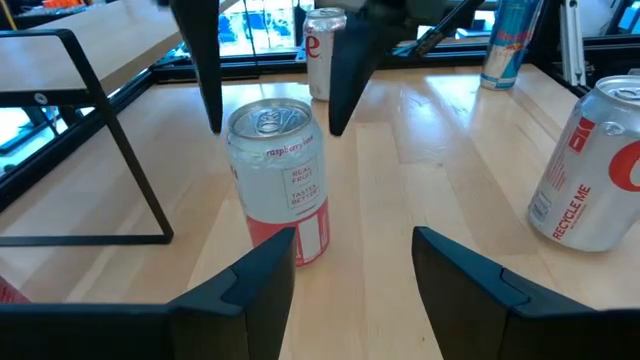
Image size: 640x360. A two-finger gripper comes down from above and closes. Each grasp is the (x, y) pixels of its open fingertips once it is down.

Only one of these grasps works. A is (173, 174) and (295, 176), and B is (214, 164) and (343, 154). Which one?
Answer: B

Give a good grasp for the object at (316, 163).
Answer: [[215, 167], [339, 147]]

